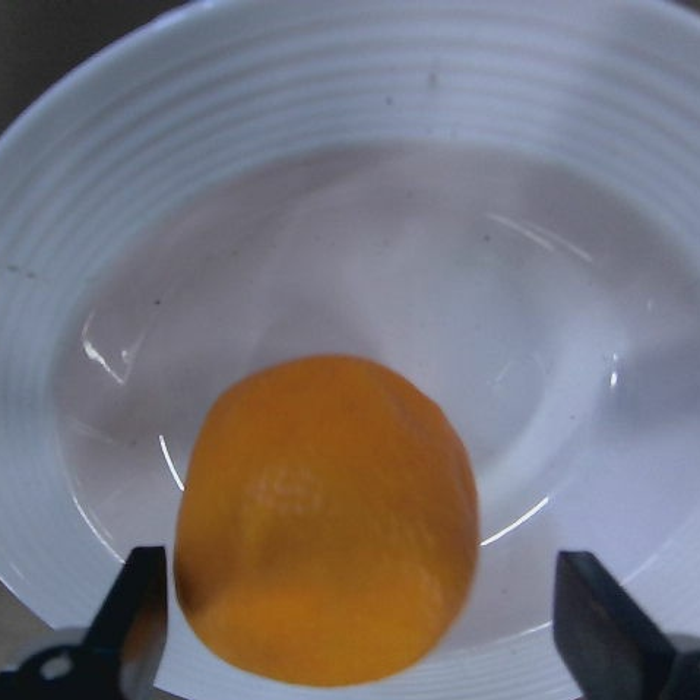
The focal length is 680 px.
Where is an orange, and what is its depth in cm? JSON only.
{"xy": [325, 551], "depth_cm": 13.8}
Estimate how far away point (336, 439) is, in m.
0.147
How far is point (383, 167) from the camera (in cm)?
14.3
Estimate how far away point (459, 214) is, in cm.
15.2
